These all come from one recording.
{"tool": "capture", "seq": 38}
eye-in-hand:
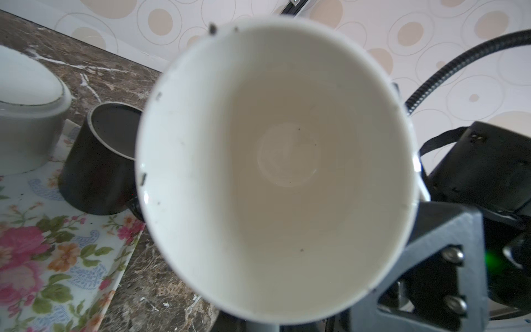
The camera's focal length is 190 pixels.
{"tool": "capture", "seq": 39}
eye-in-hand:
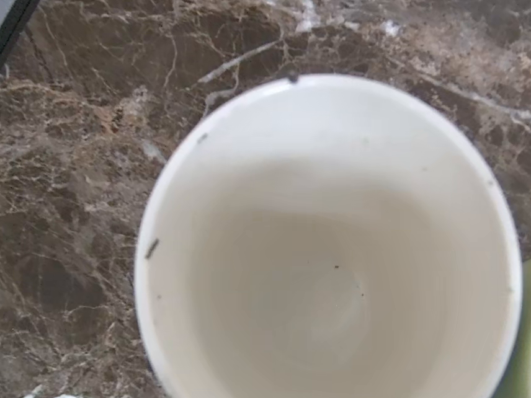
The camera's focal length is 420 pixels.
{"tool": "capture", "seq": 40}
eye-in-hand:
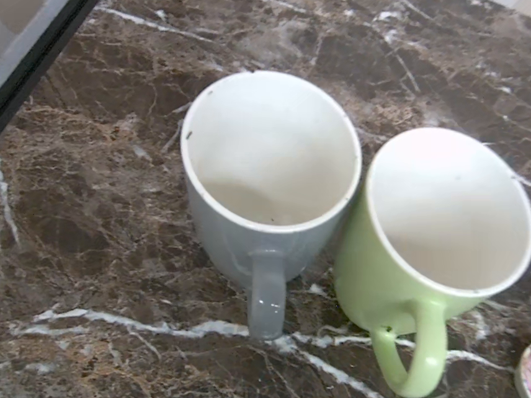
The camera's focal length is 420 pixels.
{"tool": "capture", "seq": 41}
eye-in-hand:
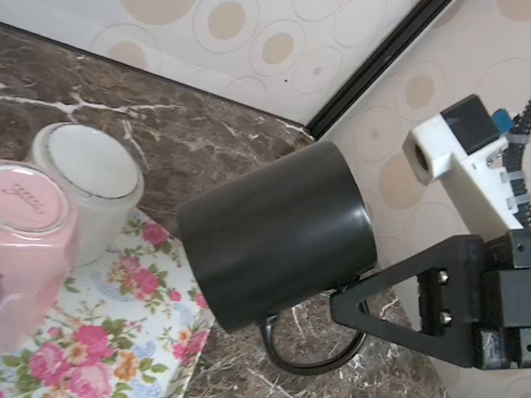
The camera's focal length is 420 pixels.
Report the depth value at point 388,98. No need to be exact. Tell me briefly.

Close to 85 centimeters.

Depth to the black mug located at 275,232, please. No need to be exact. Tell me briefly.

I'd say 22 centimeters.

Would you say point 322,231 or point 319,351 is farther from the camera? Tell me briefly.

Point 319,351, I'd say.

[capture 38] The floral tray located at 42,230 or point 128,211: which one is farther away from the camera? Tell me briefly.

It would be point 128,211.

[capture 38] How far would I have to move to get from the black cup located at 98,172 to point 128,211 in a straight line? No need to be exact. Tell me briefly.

roughly 8 centimeters

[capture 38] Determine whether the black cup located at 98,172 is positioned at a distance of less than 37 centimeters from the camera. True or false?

true

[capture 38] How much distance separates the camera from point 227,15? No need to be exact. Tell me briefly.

I'd estimate 53 centimeters.

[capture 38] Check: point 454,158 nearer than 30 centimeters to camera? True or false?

true

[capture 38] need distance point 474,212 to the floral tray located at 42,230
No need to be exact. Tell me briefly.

Roughly 33 centimeters in a straight line.

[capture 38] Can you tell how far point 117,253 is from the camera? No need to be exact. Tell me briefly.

About 21 centimeters from the camera.

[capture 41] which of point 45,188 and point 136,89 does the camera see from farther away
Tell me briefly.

The more distant is point 136,89.

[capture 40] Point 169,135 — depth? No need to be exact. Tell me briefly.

That's 32 centimeters.

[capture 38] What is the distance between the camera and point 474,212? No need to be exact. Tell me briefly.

Approximately 9 centimeters.

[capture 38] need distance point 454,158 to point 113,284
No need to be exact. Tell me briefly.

roughly 33 centimeters

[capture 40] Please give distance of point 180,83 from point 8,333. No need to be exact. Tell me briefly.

Somewhere around 20 centimeters.

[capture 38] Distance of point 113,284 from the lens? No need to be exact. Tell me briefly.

18 centimeters or so.

